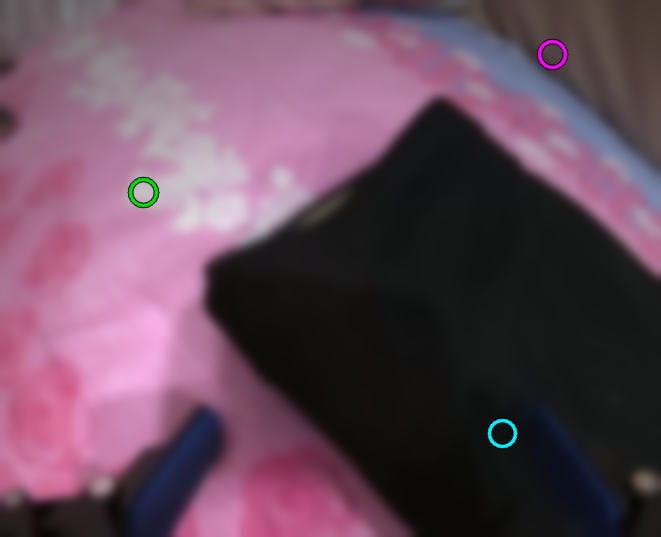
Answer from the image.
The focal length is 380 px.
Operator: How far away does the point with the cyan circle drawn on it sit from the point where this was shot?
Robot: 11.3cm
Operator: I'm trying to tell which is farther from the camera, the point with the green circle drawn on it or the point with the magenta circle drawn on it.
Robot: the point with the magenta circle drawn on it
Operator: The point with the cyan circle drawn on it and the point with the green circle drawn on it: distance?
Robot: 19.0cm
